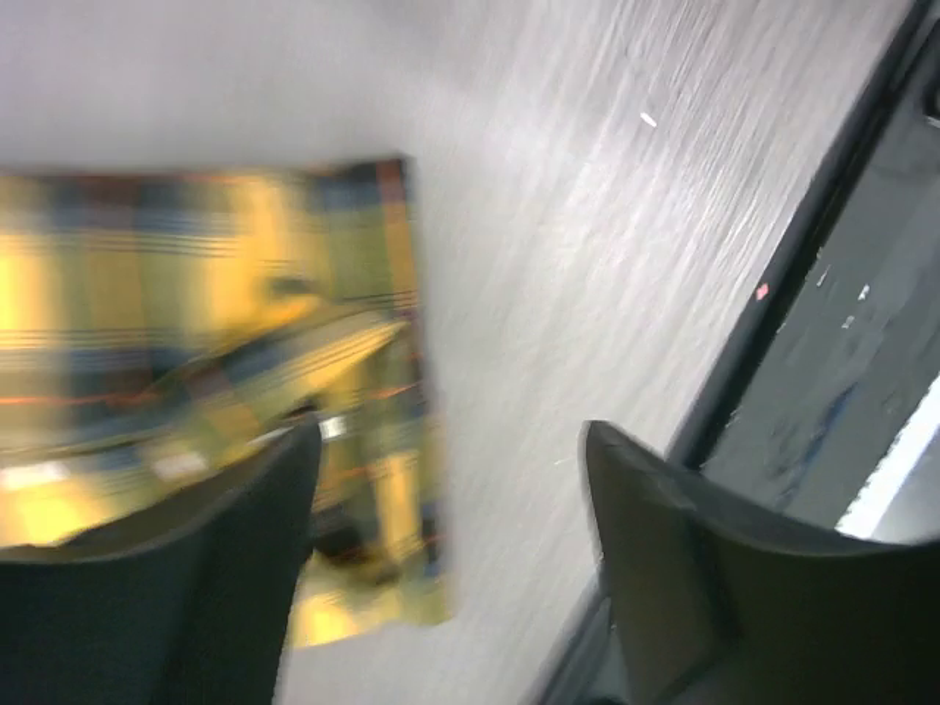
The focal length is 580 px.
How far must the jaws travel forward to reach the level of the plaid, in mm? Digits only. 105
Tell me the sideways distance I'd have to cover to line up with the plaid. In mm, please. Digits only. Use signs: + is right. -129
